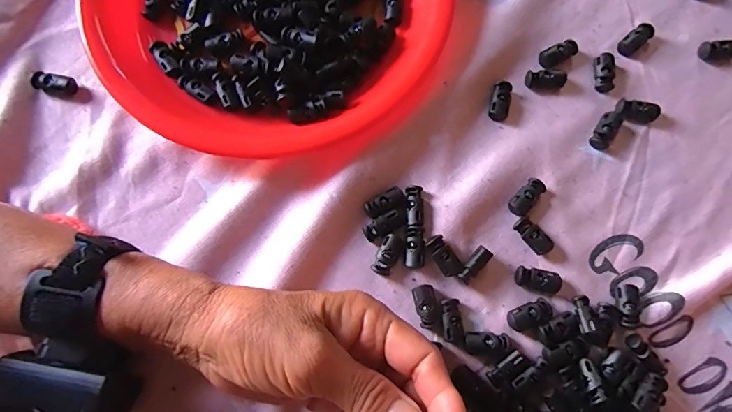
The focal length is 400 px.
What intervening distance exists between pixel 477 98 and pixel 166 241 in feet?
0.781

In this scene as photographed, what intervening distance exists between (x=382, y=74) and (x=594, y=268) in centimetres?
20.0

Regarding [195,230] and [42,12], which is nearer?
[195,230]

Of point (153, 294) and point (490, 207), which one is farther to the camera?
point (490, 207)

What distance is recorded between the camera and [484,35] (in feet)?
0.965

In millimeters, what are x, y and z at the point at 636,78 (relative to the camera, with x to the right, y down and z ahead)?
(203, -96, 297)

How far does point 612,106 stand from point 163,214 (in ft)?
1.082

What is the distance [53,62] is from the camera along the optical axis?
289 mm

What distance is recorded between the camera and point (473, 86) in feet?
0.930

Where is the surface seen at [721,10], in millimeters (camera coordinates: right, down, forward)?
(279, -154, 311)

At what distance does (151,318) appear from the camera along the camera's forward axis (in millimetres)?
199

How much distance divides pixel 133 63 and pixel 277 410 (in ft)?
0.850

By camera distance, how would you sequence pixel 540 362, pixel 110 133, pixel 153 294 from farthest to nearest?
1. pixel 110 133
2. pixel 540 362
3. pixel 153 294

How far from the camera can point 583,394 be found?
24.2 cm

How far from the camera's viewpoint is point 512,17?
0.982ft

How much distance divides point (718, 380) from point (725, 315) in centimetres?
4.2

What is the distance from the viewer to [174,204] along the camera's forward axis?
27.3cm

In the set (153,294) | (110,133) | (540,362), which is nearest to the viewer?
(153,294)

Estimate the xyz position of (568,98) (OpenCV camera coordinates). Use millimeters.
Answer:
(151, -80, 294)

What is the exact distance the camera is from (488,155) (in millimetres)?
283

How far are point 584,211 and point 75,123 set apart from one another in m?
0.364

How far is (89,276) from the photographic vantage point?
20.4cm

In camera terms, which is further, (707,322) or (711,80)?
(711,80)
